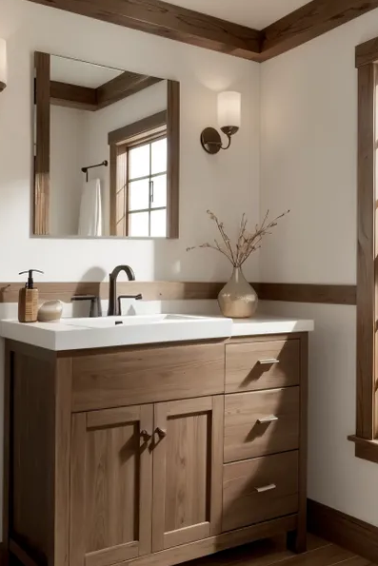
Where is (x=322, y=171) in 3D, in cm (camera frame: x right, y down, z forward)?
(61, -51, 288)

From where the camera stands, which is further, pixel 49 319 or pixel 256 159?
pixel 256 159

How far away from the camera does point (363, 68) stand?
2627 millimetres

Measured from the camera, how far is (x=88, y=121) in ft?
8.75

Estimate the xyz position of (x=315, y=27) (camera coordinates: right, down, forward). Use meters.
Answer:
(0.57, -1.14, 2.81)

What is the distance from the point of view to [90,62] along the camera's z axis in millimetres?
2691

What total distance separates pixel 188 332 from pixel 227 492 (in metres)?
0.66

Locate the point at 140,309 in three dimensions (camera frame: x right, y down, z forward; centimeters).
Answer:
(-22, 12, 280)

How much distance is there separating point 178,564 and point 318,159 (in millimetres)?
1861

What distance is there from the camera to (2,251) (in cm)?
248

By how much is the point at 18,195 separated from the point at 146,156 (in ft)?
2.05

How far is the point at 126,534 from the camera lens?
2.18m

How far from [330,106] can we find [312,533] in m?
1.95

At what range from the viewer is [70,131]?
2.63 meters

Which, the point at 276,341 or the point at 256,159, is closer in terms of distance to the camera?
the point at 276,341

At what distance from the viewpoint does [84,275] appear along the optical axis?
268cm

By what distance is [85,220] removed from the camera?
2.67 meters

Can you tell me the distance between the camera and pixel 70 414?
6.74 feet

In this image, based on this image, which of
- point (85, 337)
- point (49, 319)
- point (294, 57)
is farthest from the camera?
point (294, 57)

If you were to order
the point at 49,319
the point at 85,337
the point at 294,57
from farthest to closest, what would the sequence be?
the point at 294,57 > the point at 49,319 > the point at 85,337

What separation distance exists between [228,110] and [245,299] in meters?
0.90

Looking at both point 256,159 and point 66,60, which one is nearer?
point 66,60

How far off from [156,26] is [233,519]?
2.12m
